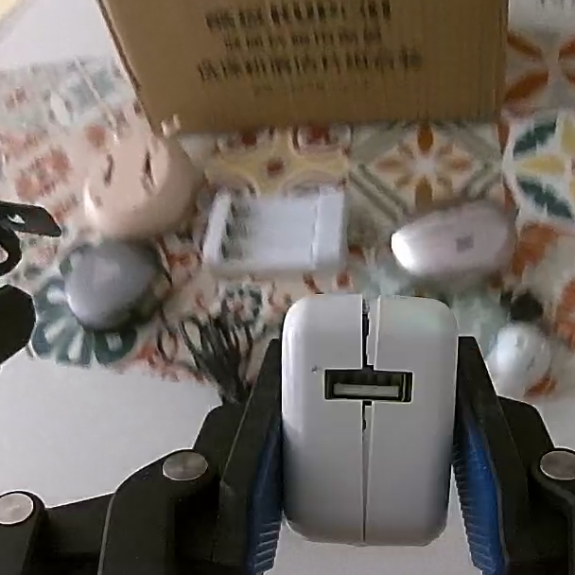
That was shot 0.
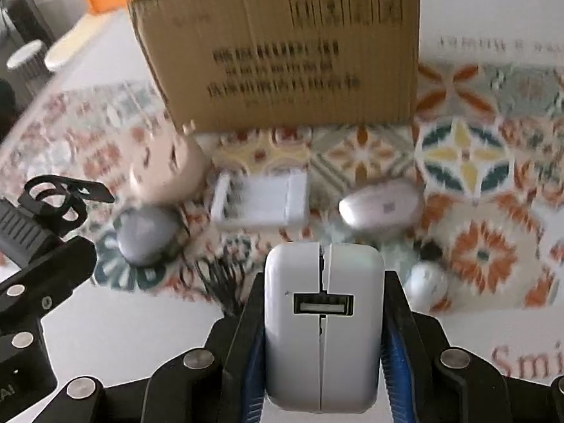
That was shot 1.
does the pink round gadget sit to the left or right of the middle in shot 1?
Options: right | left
left
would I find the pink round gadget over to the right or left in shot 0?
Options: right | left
left
